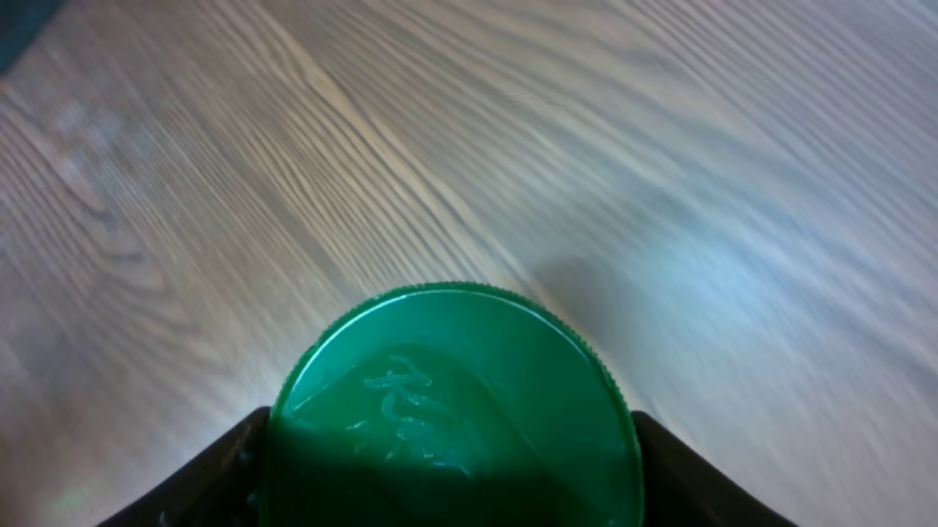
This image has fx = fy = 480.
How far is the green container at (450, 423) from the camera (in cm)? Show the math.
Physical span ~ 6.0 cm
Edges: (276, 404), (625, 404)
Span in the image = 625 - 276 = 349 px
Distance = focal length * physical span / span in the image = 480 * 6.0 / 349 = 8.3 cm
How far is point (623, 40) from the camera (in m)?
0.228
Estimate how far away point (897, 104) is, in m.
0.200
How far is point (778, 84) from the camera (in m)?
0.211
